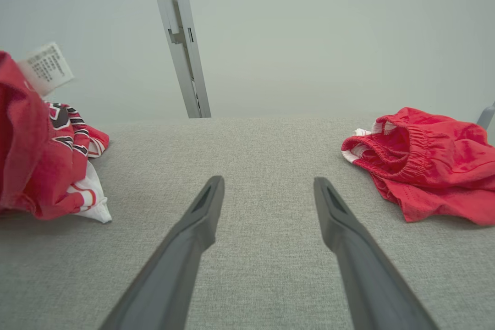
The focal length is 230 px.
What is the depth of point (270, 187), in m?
0.255
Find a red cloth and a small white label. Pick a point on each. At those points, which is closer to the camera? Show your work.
Red cloth: pixel (442, 174), depth ≈ 20.3 cm
Small white label: pixel (43, 67), depth ≈ 14.4 cm
Comparison: 14.4 < 20.3
Closer: small white label
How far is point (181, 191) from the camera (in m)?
0.254
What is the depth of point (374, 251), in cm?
6.8
